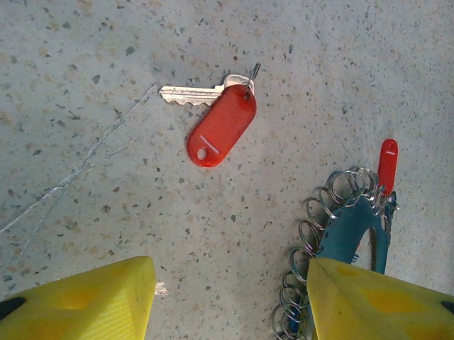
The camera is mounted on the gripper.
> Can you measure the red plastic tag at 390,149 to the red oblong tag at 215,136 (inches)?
7 in
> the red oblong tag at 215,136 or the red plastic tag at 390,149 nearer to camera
That's the red oblong tag.
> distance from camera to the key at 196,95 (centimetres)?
13 cm from the camera.
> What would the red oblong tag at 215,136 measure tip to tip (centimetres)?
Looks like 5 cm.
